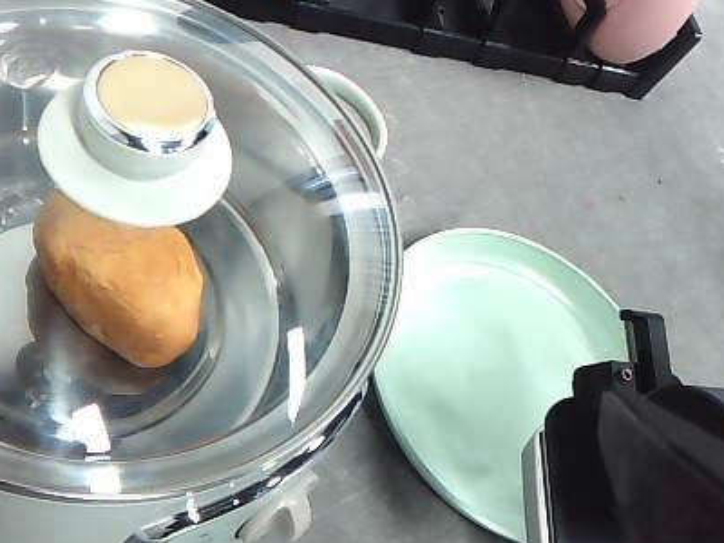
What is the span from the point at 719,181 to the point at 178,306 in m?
0.550

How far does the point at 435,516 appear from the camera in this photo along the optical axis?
1.521 ft

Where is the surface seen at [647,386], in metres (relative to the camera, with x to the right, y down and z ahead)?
(0.112, 0.045, 0.338)

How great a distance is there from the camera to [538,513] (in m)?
0.320

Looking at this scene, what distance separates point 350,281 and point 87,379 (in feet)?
0.446

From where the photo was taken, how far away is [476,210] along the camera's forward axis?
60.1 centimetres

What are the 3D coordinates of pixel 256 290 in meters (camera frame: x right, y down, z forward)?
(-0.057, 0.010, 0.442)

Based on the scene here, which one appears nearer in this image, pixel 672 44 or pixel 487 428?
pixel 487 428

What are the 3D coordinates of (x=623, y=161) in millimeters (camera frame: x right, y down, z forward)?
(218, -92, 699)

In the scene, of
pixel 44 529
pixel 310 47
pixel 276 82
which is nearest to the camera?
pixel 44 529

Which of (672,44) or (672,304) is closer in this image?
(672,304)

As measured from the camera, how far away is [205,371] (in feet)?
1.369

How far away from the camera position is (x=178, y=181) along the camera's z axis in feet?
0.953

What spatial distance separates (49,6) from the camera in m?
0.365

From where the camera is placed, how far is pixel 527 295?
0.577 m

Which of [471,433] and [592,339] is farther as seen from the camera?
[592,339]

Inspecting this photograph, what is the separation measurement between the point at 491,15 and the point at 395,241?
37.4cm

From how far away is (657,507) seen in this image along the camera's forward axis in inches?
3.71

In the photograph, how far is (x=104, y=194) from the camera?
28.1 cm

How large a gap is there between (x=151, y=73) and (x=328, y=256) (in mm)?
140

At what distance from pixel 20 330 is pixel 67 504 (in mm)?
150

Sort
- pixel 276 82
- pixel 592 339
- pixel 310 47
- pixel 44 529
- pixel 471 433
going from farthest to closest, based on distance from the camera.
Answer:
pixel 310 47
pixel 592 339
pixel 471 433
pixel 276 82
pixel 44 529

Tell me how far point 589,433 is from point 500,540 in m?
0.385
